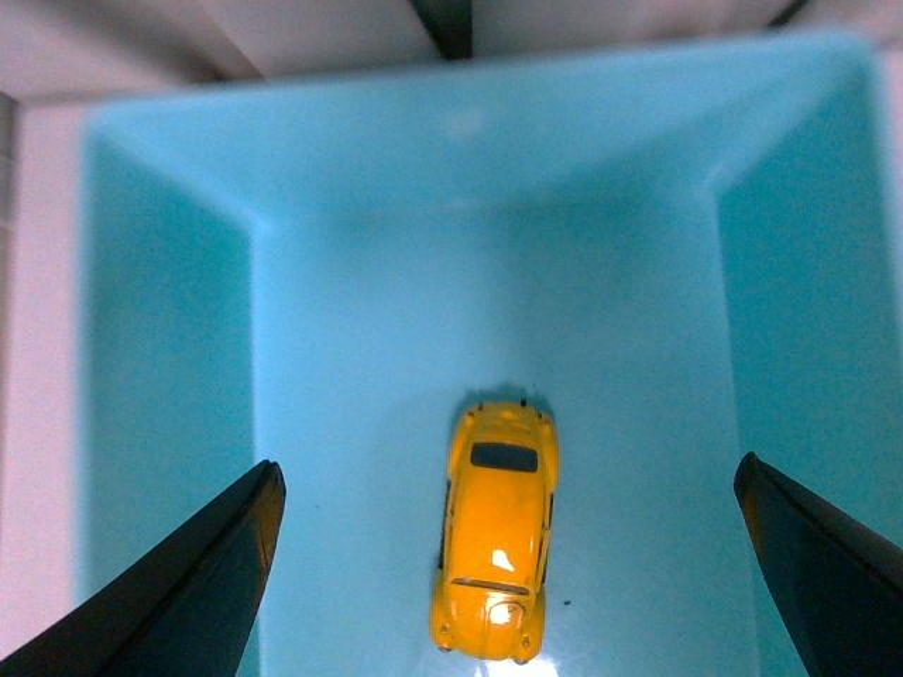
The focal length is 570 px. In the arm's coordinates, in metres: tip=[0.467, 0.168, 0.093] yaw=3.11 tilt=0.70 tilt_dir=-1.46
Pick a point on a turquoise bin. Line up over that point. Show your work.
Turquoise bin: at (638, 243)
Going straight down, the gripper lands at: (503, 452)
Offset right in the image ≈ 0.062 m
Offset up in the image ≈ 0.096 m
Image right, in the arm's axes = (cos(yaw), sin(yaw)) = (cos(3.11), sin(3.11)) = (-1.000, 0.032)
Image up, in the arm's axes = (-sin(yaw), cos(yaw)) = (-0.032, -1.000)
Move = offset right · image right + offset up · image up = 0.062 · (-1.000, 0.032) + 0.096 · (-0.032, -1.000) = (-0.065, -0.094) m
New position = tip + move = (0.467, 0.168) + (-0.065, -0.094) = (0.402, 0.074) m
Distance to move = √((-0.065)² + (-0.094)²) = 0.114 m
Lined up already (within 0.02 m)? 0.114 ≥ 0.02, so no
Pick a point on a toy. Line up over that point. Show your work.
Toy: at (487, 614)
Going straight down, the gripper lands at: (503, 452)
Offset right in the image ≈ -0.005 m
Offset up in the image ≈ -0.062 m
Image right, in the arm's axes = (cos(yaw), sin(yaw)) = (cos(3.11), sin(3.11)) = (-1.000, 0.032)
Image up, in the arm's axes = (-sin(yaw), cos(yaw)) = (-0.032, -1.000)
Move = offset right · image right + offset up · image up = -0.005 · (-1.000, 0.032) + (-0.062) · (-0.032, -1.000) = (0.007, 0.062) m
New position = tip + move = (0.467, 0.168) + (0.007, 0.062) = (0.474, 0.230) m
Distance to move = √(0.007² + 0.062²) = 0.062 m
Lined up already (within 0.02 m)? 0.062 ≥ 0.02, so no
